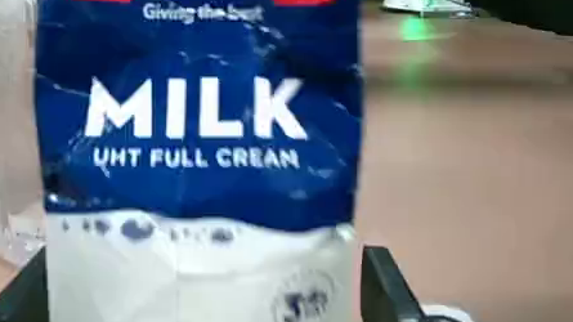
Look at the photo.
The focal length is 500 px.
How far off is the milk near x=198, y=85 from whoever took this picture? Reply in plain English. The milk near x=198, y=85 lies at roughly 8.9 centimetres from the camera.
Vertical offset of the milk near x=198, y=85 w.r.t. gripper axis, gripper frame. Reply in plain English. The vertical component of the milk near x=198, y=85's offset from the gripper axis, in the wrist image, is 6.0 centimetres up.
